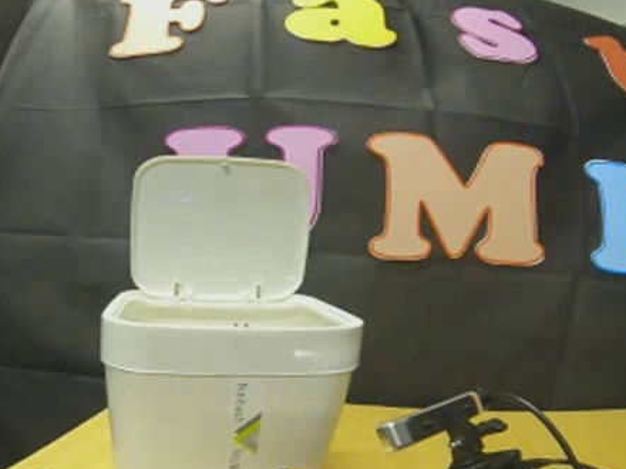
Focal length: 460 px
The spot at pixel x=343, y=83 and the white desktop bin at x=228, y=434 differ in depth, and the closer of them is the white desktop bin at x=228, y=434.
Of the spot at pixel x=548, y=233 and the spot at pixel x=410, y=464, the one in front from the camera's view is the spot at pixel x=410, y=464.
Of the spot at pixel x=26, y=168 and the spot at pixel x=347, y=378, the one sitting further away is the spot at pixel x=26, y=168.
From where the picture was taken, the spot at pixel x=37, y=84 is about 0.827 m away.
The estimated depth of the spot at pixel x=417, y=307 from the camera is 0.814 m.
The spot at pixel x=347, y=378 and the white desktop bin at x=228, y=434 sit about 0.111 m from each other.
